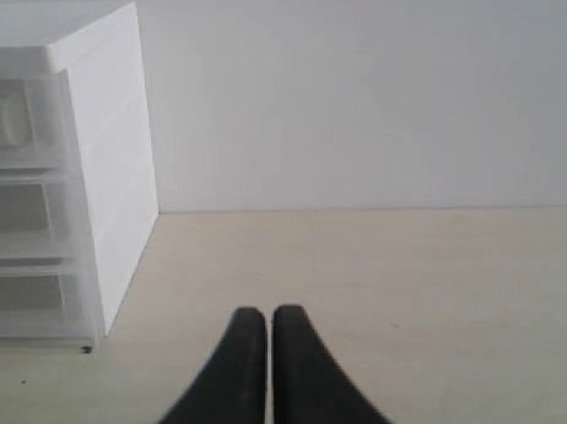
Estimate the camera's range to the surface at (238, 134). Approx. 65.2 centimeters
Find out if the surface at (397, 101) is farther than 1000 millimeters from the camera No
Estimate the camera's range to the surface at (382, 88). Approx. 62.8 centimeters
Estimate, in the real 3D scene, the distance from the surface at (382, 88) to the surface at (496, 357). Approx. 29.5 centimeters
